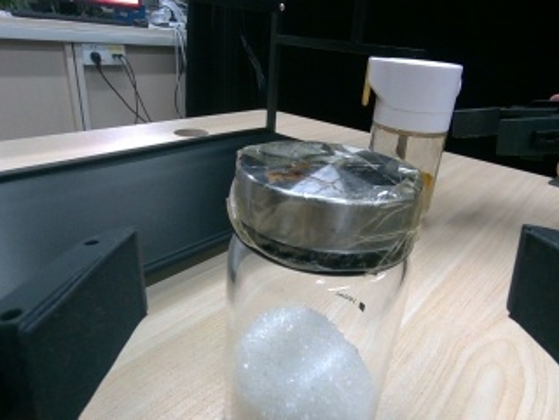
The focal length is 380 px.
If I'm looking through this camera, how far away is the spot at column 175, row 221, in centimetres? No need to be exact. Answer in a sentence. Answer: Its depth is about 30 centimetres.
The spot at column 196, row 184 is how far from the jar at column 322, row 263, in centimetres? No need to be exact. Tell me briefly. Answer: Somewhere around 29 centimetres.
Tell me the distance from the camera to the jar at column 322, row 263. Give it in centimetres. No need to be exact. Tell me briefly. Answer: Estimated at 10 centimetres.
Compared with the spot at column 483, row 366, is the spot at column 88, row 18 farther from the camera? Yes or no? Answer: yes
